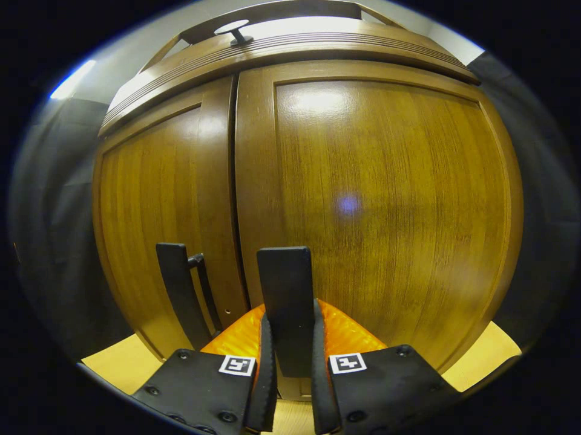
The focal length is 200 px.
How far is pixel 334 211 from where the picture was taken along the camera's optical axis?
5.45 inches

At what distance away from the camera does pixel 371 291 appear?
5.45 inches

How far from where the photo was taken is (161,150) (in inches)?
6.43

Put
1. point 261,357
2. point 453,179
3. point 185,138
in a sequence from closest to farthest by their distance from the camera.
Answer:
1. point 261,357
2. point 453,179
3. point 185,138

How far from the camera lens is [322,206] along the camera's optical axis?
140 mm

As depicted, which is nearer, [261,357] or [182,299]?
[261,357]

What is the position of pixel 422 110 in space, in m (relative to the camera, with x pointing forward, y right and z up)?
(0.113, 0.114, 0.107)

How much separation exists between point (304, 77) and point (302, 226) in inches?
5.91

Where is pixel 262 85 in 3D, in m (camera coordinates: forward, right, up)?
(0.137, -0.026, 0.138)

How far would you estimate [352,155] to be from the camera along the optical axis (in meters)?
0.13

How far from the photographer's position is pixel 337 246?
0.14 meters

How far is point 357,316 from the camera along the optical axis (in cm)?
14.3

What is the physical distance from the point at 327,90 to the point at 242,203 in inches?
5.15

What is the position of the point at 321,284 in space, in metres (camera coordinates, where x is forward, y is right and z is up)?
(0.146, 0.025, -0.062)

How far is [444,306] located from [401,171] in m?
0.15

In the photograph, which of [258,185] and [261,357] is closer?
[261,357]

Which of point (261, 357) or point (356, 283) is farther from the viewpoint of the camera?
point (356, 283)

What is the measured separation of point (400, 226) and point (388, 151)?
6.6cm

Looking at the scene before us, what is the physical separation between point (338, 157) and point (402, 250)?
0.10 meters

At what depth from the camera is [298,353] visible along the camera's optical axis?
10.1cm

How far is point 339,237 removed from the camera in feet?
0.46

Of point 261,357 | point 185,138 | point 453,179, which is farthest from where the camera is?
point 185,138

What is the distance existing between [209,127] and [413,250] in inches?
8.46
